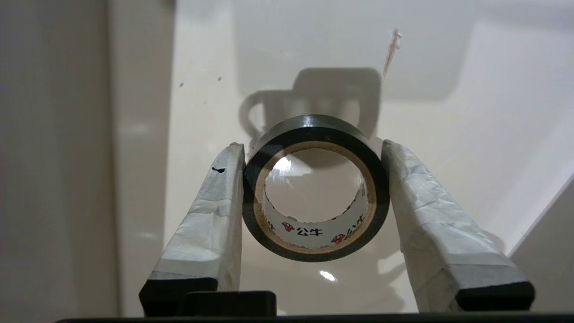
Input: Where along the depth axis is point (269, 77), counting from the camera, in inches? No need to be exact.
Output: about 6 in
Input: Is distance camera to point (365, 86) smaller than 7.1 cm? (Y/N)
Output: N
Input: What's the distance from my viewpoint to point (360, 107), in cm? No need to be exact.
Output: about 16 cm
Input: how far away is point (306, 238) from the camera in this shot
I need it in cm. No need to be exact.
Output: about 16 cm
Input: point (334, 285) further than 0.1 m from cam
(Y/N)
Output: Y
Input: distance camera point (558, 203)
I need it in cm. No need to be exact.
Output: about 18 cm
